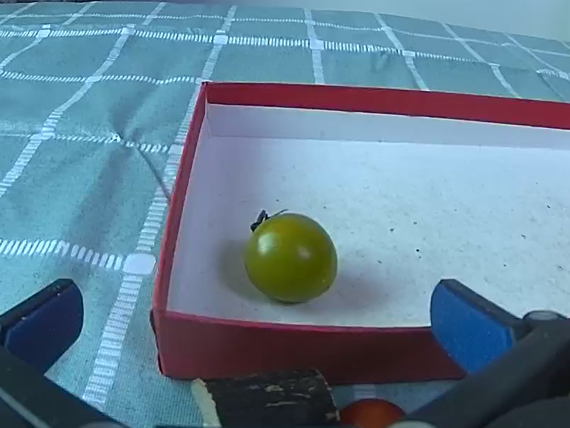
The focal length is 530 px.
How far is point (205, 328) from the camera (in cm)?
15.3
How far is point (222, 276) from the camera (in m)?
0.215
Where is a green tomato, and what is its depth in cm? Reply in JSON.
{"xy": [290, 252], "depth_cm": 18.9}
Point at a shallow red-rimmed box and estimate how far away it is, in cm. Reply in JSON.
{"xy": [522, 201], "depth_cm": 27.5}
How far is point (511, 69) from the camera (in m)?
0.489
